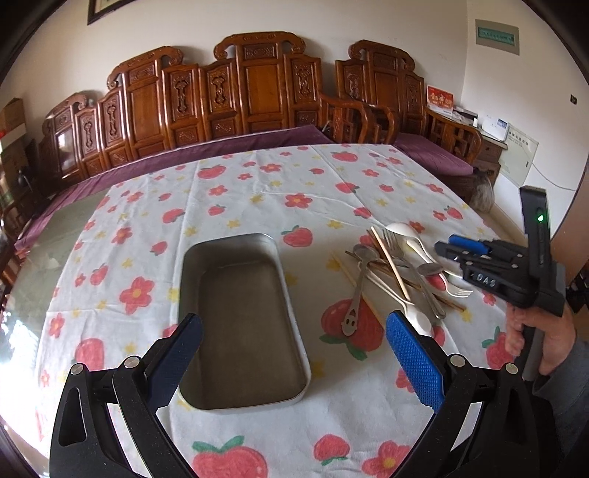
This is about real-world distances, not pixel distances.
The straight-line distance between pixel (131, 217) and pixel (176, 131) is 916 millimetres.
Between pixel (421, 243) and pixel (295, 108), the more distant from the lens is pixel (295, 108).
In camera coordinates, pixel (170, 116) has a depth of 988 millimetres.
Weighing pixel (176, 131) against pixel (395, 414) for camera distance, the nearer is pixel (395, 414).
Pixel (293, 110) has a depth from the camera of 1136 millimetres.
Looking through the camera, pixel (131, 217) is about 428 millimetres away.
